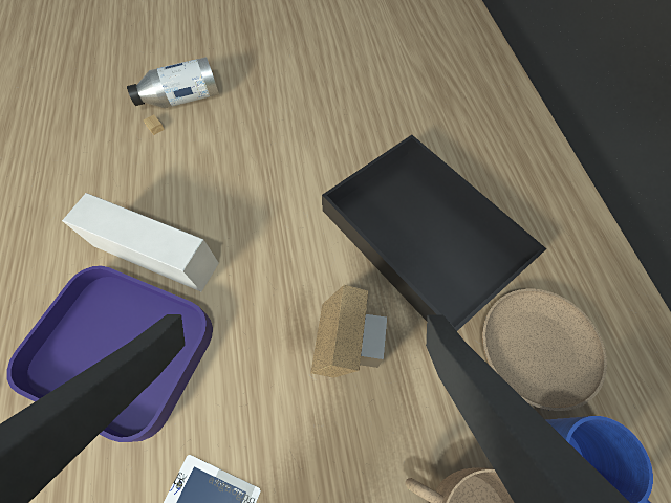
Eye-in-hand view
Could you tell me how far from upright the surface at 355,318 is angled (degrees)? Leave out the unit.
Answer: 72
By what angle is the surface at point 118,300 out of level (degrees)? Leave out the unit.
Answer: 0
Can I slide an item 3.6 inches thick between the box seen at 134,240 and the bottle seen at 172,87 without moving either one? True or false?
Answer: True.
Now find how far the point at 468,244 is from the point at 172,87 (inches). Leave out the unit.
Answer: 19.3
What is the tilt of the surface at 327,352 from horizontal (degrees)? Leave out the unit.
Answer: 72
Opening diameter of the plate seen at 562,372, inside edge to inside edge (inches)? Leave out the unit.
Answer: 5.2
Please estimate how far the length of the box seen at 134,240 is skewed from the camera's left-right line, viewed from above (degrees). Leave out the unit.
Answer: 23
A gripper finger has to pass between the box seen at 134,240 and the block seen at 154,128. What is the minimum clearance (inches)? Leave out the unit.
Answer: 6.1
